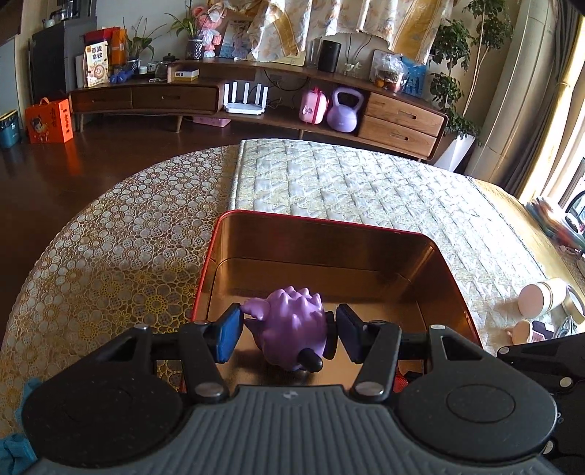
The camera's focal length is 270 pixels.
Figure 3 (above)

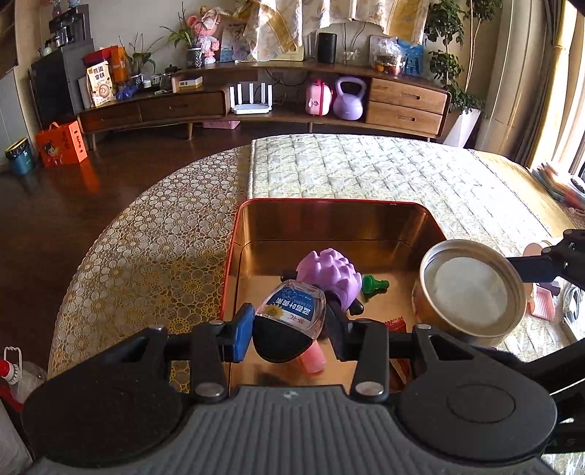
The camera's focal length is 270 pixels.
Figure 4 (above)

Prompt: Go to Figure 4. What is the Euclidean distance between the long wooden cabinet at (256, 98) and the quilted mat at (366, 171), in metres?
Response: About 1.454 m.

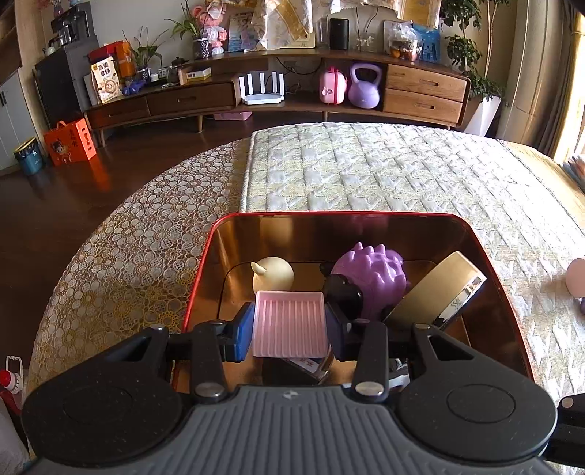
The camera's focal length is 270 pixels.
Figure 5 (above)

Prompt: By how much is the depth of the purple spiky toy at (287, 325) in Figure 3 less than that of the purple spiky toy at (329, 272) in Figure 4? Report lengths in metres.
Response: 0.062 m.

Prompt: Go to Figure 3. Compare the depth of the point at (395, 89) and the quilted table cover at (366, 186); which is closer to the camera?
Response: The quilted table cover at (366, 186).

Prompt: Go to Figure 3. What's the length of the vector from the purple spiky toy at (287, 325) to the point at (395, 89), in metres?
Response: About 1.715 m.

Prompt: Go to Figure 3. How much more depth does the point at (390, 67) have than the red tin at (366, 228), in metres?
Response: About 1.057 m.

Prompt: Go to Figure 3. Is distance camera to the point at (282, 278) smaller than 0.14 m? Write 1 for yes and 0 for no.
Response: 0

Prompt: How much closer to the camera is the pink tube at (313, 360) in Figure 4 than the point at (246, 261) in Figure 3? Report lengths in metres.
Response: 0.051 m.

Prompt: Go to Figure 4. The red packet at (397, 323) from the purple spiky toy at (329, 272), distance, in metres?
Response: About 0.068 m.

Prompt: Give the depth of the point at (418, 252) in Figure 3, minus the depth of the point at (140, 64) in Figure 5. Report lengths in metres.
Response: -1.204 m.

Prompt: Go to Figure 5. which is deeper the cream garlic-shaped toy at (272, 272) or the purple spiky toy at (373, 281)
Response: The cream garlic-shaped toy.

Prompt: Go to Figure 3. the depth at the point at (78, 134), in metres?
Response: About 1.437 m.

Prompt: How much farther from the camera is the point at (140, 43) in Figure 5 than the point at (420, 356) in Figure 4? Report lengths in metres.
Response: 1.268 m.

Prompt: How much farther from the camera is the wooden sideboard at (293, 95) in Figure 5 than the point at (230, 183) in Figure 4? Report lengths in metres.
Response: 1.148 m.

